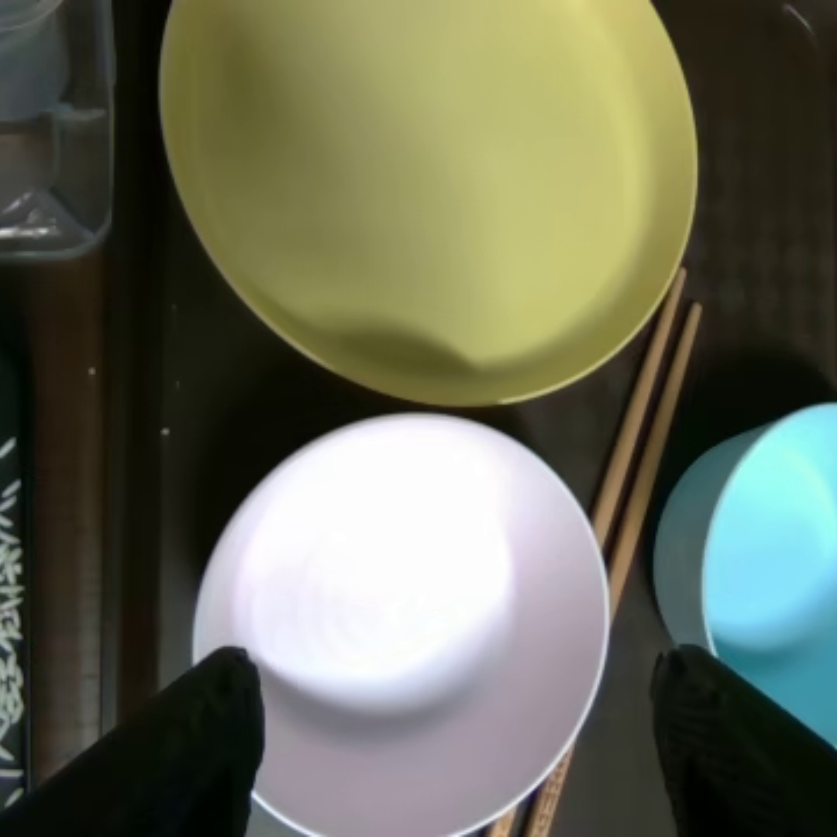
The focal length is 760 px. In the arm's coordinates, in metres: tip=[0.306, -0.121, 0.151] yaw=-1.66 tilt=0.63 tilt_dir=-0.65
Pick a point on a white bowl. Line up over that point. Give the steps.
White bowl: pixel (403, 591)
Spot straight below the gripper: (276, 556)
Error right in the picture ≈ 0.042 m
Error up in the picture ≈ -0.013 m
Picture right, in the arm's axes = (cos(yaw), sin(yaw)) = (cos(-1.66), sin(-1.66)) = (-0.089, -0.996)
Picture up, in the arm's axes = (-sin(yaw), cos(yaw)) = (0.996, -0.089)
Move = error right × picture right + error up × picture up = 0.042 × (-0.089, -0.996) + (-0.013) × (0.996, -0.089) = (-0.017, -0.041) m
Goal = tip + move = (0.306, -0.121) + (-0.017, -0.041) = (0.289, -0.162) m
Length of the move = √((-0.017)² + (-0.041)²) = 0.044 m
Lined up to begin with (within 0.02 m)? 0.044 ≥ 0.02, so no
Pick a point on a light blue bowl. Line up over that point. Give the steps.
Light blue bowl: pixel (810, 545)
Spot straight below the gripper: (276, 556)
Error right in the picture ≈ 0.217 m
Error up in the picture ≈ -0.003 m
Picture right, in the arm's axes = (cos(yaw), sin(yaw)) = (cos(-1.66), sin(-1.66)) = (-0.089, -0.996)
Picture up, in the arm's axes = (-sin(yaw), cos(yaw)) = (0.996, -0.089)
Move = error right × picture right + error up × picture up = 0.217 × (-0.089, -0.996) + (-0.003) × (0.996, -0.089) = (-0.022, -0.216) m
Goal = tip + move = (0.306, -0.121) + (-0.022, -0.216) = (0.284, -0.337) m
Length of the move = √((-0.022)² + (-0.216)²) = 0.217 m
Lined up to begin with (within 0.02 m)? 0.217 ≥ 0.02, so no
